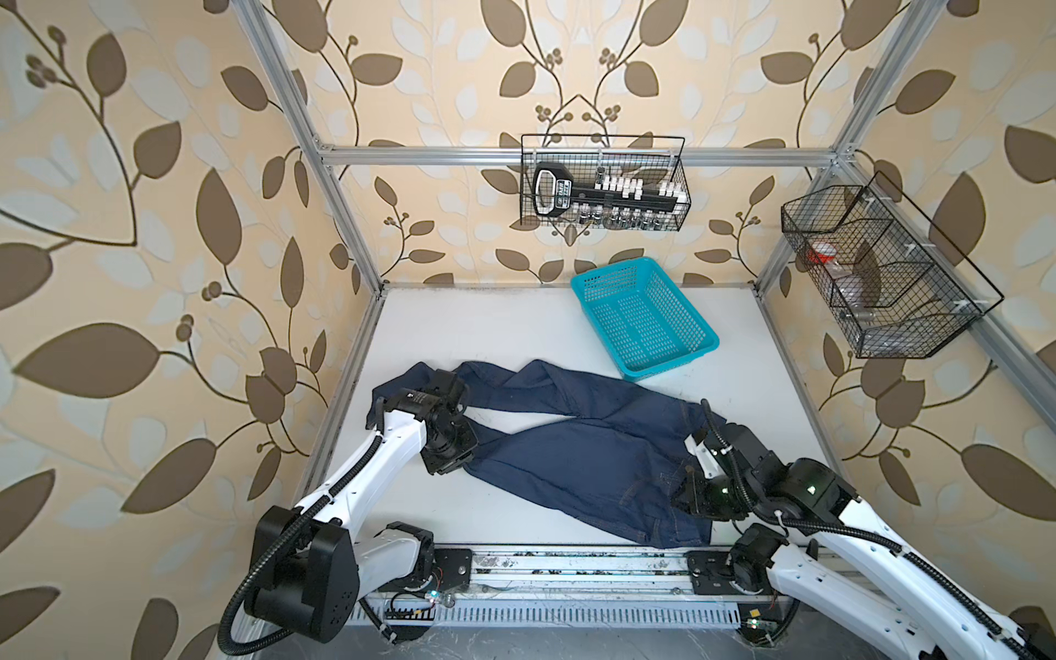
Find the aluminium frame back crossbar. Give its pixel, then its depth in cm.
(328, 158), 93.1 cm
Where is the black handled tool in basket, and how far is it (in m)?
(553, 183), 0.840 m
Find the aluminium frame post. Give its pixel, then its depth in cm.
(254, 15), 72.4 cm
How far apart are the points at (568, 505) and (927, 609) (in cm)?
53.2
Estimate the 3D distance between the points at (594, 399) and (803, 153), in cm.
74.2
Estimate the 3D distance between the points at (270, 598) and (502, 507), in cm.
47.2
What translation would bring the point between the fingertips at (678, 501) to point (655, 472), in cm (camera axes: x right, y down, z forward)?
-2.5, -3.1, 6.0
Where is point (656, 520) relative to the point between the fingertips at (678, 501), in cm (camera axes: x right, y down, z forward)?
-2.4, 5.8, 5.2
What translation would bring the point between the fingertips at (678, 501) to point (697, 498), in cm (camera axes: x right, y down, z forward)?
-0.4, -4.8, -9.9
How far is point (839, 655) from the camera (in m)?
0.680
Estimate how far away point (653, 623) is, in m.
0.712
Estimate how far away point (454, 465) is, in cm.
73.5
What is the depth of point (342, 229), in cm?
108.0
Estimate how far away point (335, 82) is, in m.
0.833
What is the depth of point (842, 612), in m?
0.547
